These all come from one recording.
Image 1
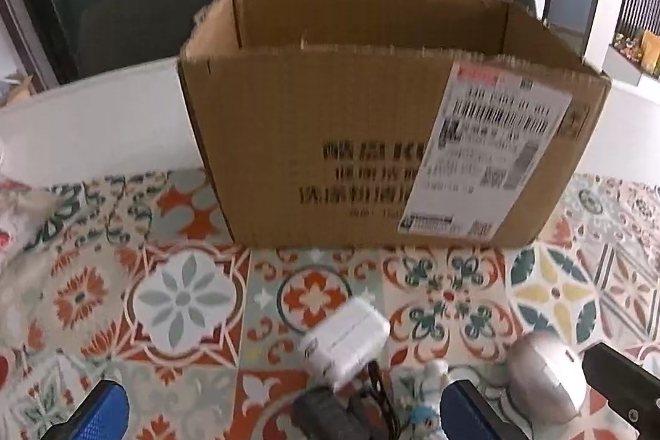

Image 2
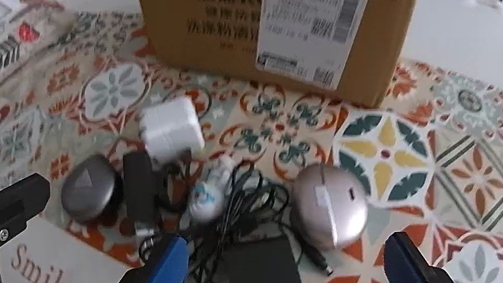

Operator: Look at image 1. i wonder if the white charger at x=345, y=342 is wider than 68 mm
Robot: no
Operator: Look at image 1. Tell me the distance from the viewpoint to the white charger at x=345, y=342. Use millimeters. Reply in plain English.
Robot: Close to 186 mm.
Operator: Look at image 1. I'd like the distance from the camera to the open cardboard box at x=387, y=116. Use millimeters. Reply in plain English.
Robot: About 172 mm.
